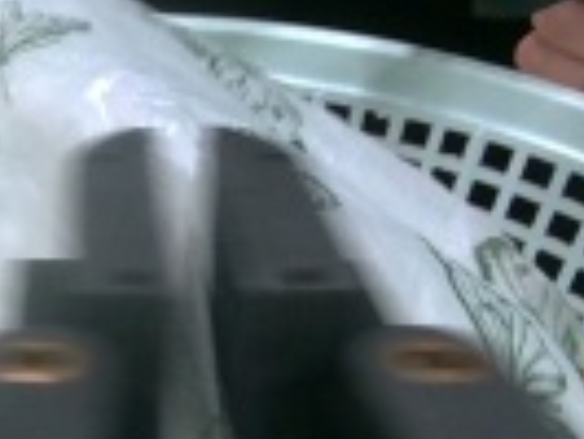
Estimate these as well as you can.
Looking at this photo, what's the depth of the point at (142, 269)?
In this image, the depth of the point at (142, 269) is roughly 86 millimetres.
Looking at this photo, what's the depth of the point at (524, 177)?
In this image, the depth of the point at (524, 177) is roughly 298 millimetres.
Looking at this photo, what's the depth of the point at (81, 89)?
In this image, the depth of the point at (81, 89) is roughly 135 millimetres.
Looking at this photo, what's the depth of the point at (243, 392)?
In this image, the depth of the point at (243, 392) is roughly 86 millimetres.
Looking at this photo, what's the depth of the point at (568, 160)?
In this image, the depth of the point at (568, 160) is roughly 289 millimetres.
